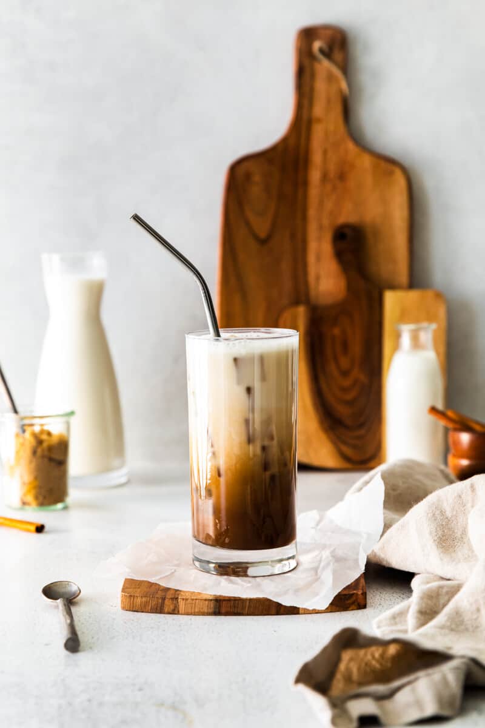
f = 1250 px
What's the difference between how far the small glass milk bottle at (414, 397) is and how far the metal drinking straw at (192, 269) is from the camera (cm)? Just about 26.8 cm.
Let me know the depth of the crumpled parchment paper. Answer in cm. 72.8 cm, roughly.
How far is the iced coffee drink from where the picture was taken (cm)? About 73.4 cm from the camera.
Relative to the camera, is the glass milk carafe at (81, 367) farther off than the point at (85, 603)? Yes
